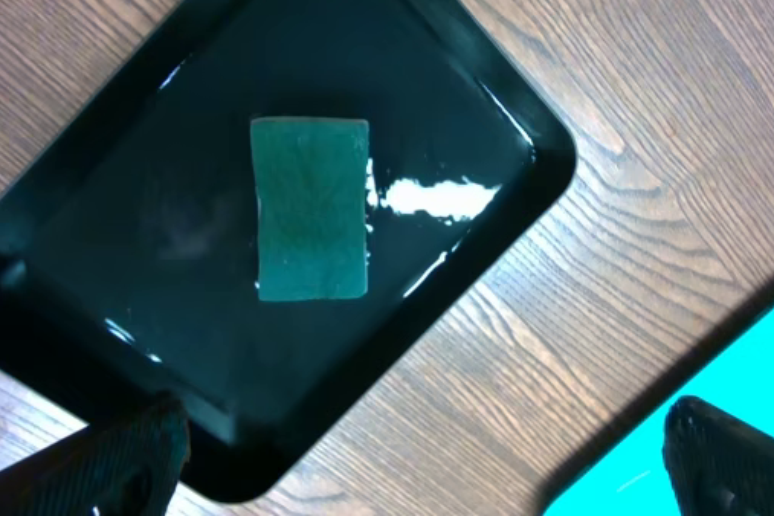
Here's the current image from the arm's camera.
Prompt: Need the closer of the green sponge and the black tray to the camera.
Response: The nearer one is the green sponge.

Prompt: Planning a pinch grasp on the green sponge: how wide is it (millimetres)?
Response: Around 52 mm across.

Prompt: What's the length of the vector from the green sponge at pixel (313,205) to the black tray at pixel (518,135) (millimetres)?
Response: roughly 126 mm

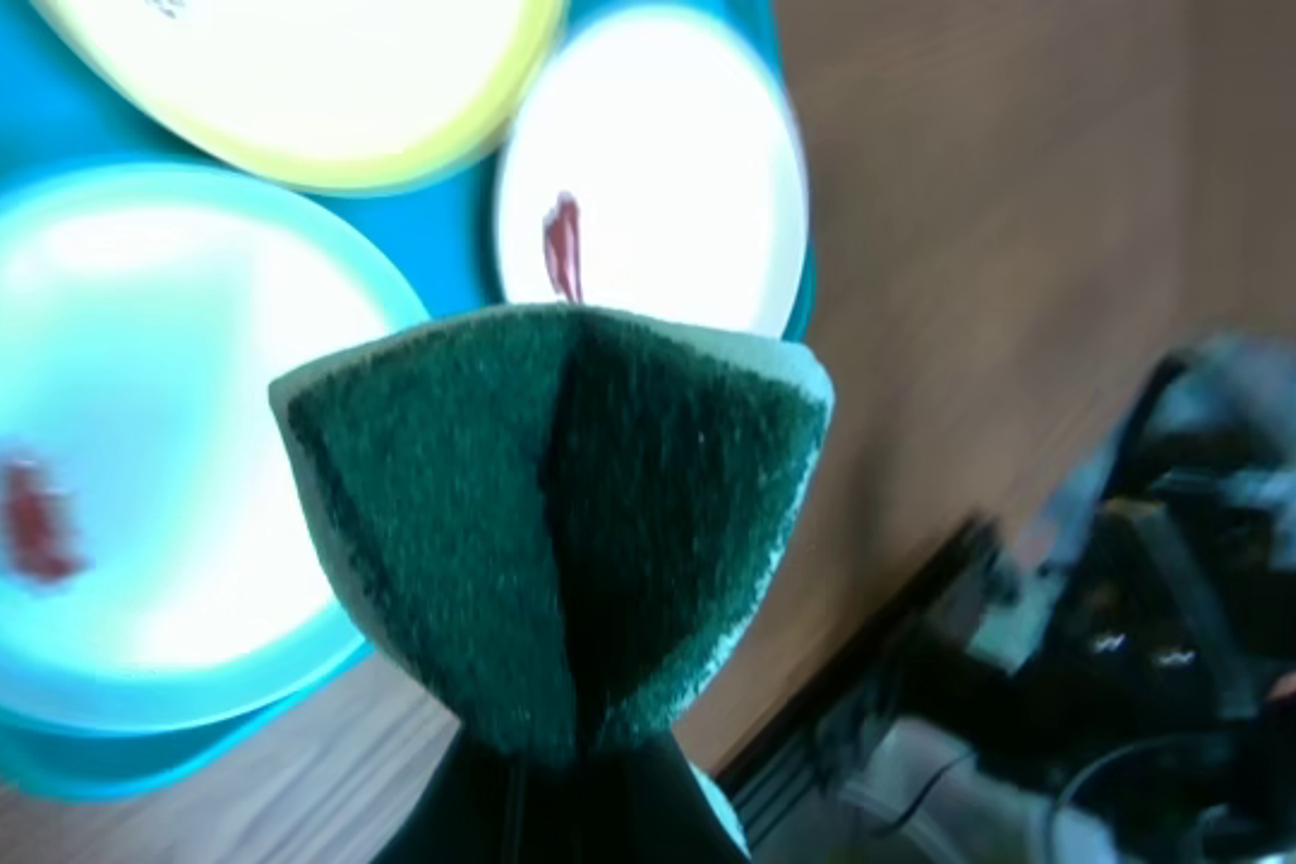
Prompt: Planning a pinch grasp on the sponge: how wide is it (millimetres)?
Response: Around 46 mm across.

